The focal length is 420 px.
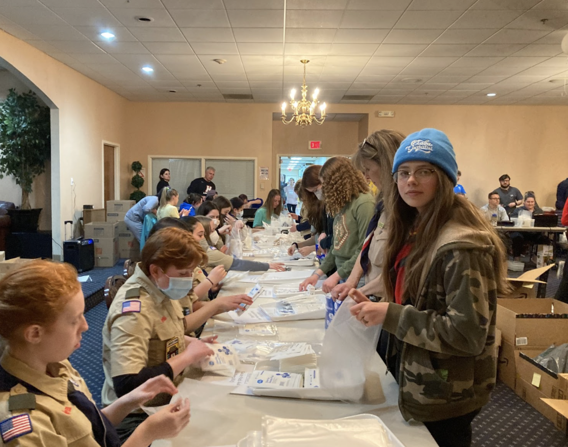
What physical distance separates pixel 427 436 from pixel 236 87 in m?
7.39

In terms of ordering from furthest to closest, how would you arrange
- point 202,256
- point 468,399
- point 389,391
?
point 202,256, point 389,391, point 468,399

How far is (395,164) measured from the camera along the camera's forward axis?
1.15 m

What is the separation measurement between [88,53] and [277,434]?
20.0ft

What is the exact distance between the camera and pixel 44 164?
23.2ft

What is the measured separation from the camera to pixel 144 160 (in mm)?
9195

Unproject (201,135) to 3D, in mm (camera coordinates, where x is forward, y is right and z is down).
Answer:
(9211, -1805, -1940)

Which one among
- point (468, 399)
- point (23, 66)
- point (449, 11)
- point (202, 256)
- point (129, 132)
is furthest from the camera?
point (129, 132)

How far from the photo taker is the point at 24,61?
5.36 meters

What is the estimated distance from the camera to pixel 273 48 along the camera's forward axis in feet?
17.5

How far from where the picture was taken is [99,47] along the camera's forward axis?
5414 mm

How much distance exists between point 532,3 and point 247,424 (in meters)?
4.53

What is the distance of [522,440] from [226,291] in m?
1.77

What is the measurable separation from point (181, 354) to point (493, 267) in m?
0.94

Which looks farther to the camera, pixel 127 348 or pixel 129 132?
pixel 129 132

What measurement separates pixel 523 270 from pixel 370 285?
5.61 meters

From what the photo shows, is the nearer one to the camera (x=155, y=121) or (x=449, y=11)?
(x=449, y=11)

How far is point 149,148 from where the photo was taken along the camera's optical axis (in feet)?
30.2

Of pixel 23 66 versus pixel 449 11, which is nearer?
pixel 449 11

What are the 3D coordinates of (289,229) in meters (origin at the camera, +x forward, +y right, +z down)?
(5.27, 0.07, 0.07)

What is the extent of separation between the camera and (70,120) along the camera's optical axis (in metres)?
6.49

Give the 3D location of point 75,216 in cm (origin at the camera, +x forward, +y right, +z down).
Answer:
(664, -330, -12)

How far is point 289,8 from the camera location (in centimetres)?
409
